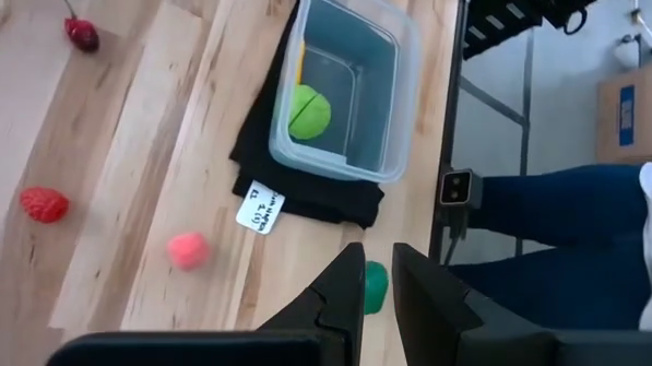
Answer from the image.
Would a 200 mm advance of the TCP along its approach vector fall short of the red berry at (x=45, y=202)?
No
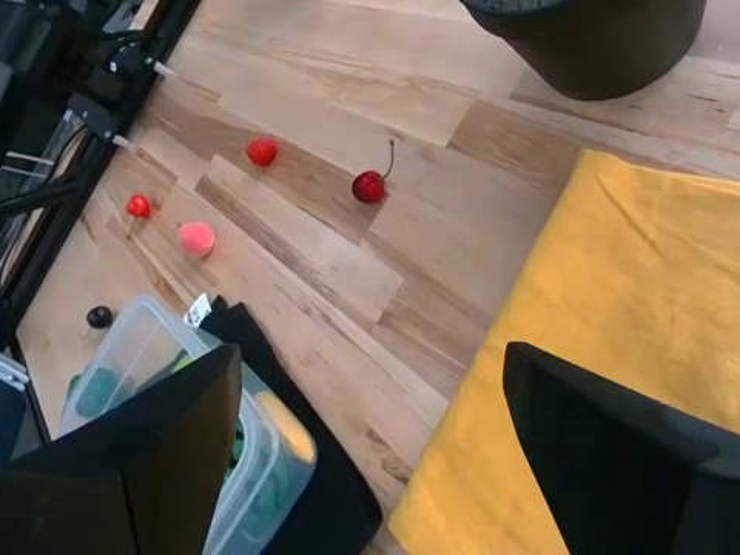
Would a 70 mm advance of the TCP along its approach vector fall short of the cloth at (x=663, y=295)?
Yes
